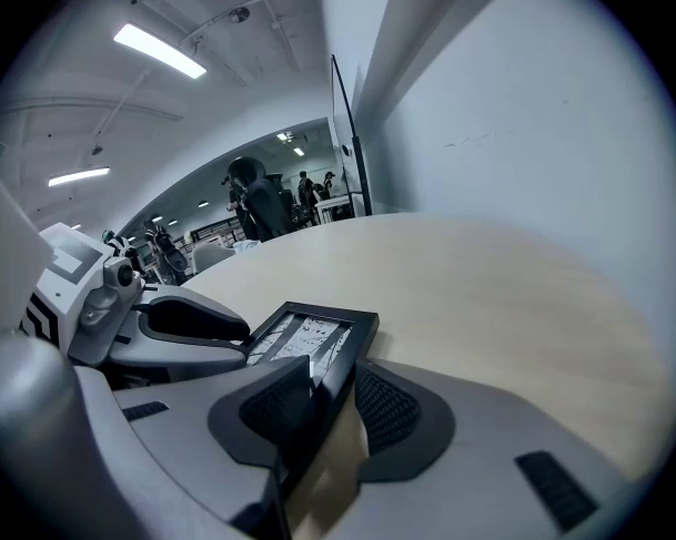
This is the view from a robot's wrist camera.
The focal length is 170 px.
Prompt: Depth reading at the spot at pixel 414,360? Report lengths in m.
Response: Around 0.123 m.

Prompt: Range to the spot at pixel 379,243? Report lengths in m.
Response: Around 0.390 m.

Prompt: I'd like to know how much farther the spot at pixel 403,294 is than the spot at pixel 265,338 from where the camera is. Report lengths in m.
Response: Around 0.066 m.

